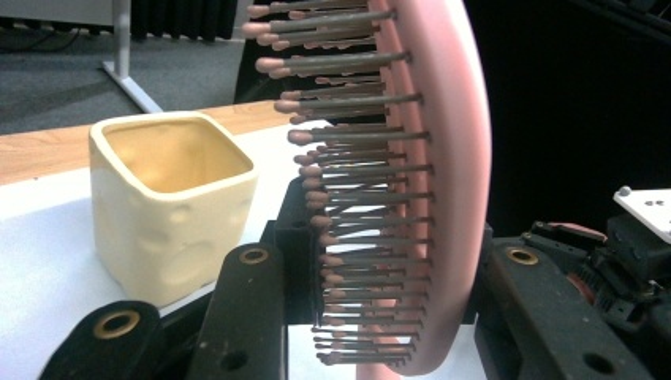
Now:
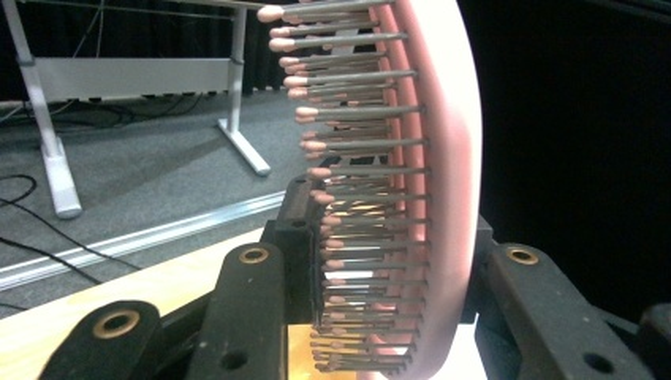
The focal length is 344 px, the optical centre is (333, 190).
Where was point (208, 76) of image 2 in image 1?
[85, 4]
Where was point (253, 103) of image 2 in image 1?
[148, 50]
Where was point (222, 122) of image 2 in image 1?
[108, 65]
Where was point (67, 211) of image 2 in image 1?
out of view
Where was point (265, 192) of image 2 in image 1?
hidden
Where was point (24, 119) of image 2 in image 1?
out of view
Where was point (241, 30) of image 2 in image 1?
out of view
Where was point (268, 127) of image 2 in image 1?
[165, 75]
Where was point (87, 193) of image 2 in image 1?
out of view
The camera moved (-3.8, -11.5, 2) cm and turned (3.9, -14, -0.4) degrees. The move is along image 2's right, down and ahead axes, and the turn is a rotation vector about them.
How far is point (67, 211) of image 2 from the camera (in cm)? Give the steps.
Match in image 1: out of view, so can't triangulate
Depth ≈ 111.9 cm
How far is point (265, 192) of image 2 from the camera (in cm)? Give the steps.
Match in image 1: hidden, so can't triangulate
Depth ≈ 148.4 cm
